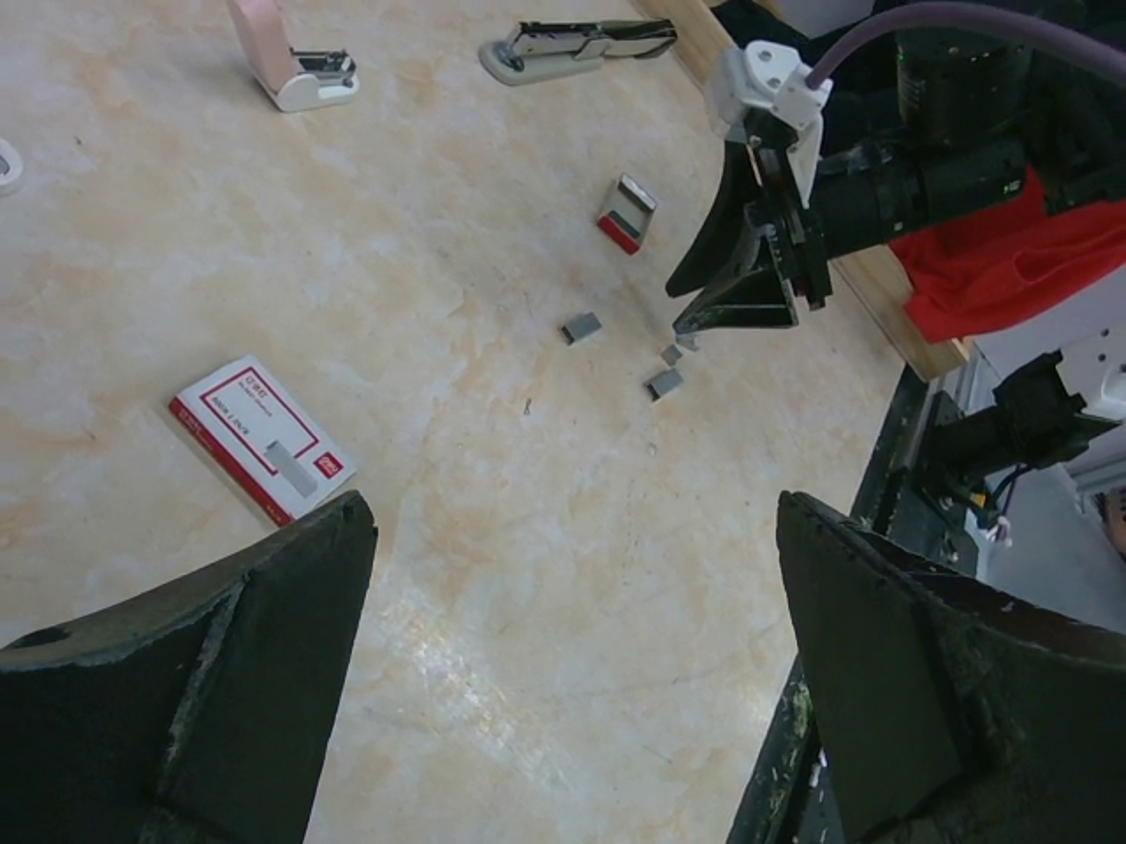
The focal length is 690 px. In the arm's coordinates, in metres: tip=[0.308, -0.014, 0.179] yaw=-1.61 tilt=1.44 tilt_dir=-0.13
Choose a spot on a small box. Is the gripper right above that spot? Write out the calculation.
Small box: at (268, 443)
Where the gripper would land: (349, 658)
Offset right in the picture ~ -0.052 m
Offset up in the picture ~ 0.076 m
Picture right, in the arm's axes = (cos(yaw), sin(yaw)) = (cos(-1.61), sin(-1.61)) = (-0.039, -0.999)
Picture up, in the arm's axes = (-sin(yaw), cos(yaw)) = (0.999, -0.039)
Move = offset right * picture right + offset up * picture up = -0.052 * (-0.039, -0.999) + 0.076 * (0.999, -0.039) = (0.078, 0.049) m
Goal = tip + move = (0.308, -0.014) + (0.078, 0.049) = (0.386, 0.035) m
Length of the move = sqrt(0.078**2 + 0.049**2) = 0.092 m
Lined up (within 0.02 m)? 0.092 >= 0.02, so no
